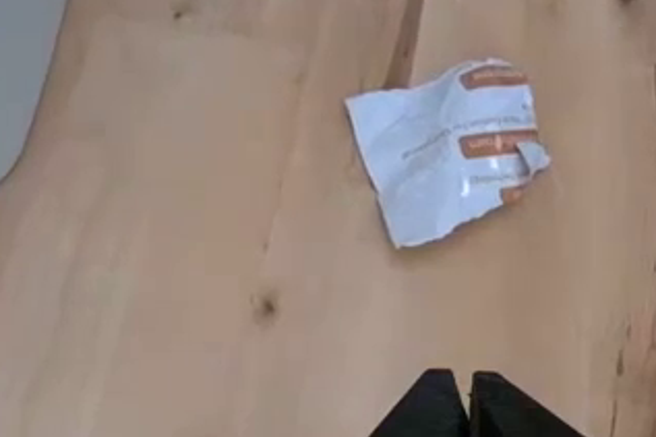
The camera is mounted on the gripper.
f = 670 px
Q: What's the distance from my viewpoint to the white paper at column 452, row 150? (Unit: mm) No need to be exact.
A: 270 mm
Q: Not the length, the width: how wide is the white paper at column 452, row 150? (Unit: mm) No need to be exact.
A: 75 mm
